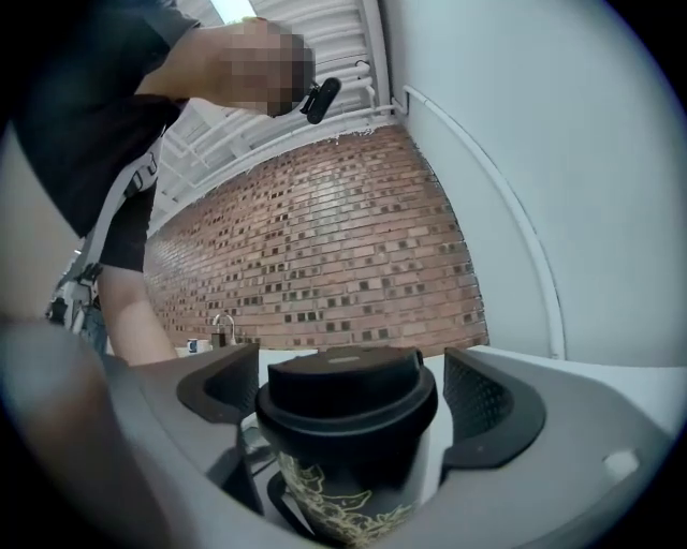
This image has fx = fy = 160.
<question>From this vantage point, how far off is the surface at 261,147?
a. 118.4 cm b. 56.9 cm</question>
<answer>a</answer>
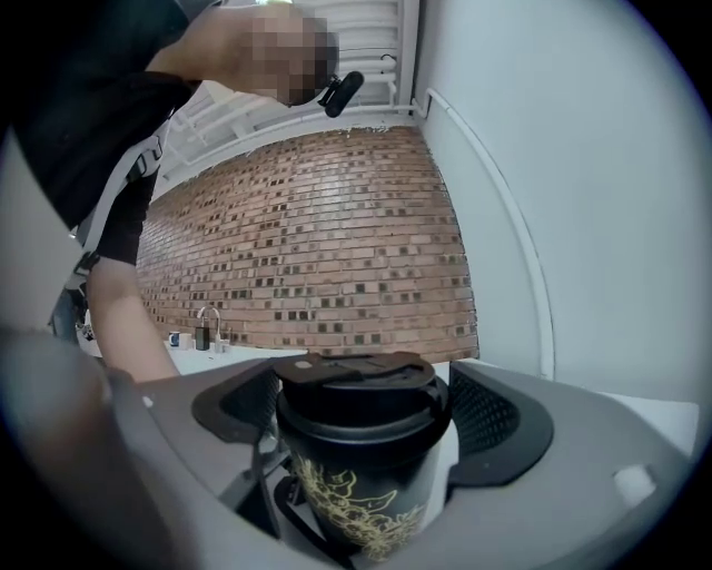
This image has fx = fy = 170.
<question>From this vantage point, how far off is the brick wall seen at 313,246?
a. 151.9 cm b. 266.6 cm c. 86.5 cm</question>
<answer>c</answer>
